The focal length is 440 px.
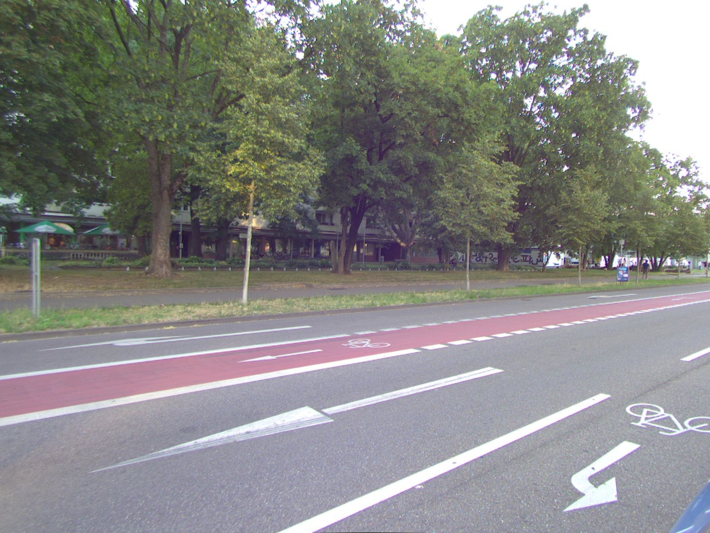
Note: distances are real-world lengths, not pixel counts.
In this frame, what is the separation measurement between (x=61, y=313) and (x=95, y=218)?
40.6 metres

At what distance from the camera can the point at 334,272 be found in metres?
23.5

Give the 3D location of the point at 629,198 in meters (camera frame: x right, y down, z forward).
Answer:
(24.73, -5.91, 38.76)

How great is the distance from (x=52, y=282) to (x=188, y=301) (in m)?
5.17

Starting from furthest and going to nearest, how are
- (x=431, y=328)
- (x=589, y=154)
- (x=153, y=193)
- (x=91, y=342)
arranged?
(x=589, y=154) > (x=153, y=193) > (x=431, y=328) > (x=91, y=342)

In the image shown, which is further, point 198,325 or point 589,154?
point 589,154

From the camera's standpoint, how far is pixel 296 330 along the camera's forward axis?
9.27 metres

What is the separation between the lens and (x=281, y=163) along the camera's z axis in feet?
37.9

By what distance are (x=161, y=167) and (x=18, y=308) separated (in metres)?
9.01

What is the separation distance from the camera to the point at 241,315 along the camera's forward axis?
10975 millimetres

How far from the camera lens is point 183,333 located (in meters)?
8.99

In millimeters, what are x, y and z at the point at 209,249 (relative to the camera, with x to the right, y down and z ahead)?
(-18085, -2035, 55402)

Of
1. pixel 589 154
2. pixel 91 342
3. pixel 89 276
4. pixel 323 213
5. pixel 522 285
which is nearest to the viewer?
pixel 91 342

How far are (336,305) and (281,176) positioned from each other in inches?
156

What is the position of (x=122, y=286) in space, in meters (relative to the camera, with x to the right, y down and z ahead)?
(-7.80, 0.65, 15.12)

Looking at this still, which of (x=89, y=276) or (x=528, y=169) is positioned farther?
(x=528, y=169)

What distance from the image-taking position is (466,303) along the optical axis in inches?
619

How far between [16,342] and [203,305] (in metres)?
4.83

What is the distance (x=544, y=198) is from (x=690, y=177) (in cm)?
3728

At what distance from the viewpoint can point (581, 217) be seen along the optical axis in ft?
80.3

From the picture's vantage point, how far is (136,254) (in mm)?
32706

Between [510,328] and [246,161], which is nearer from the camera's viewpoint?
[510,328]

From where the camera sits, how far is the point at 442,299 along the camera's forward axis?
1565 centimetres
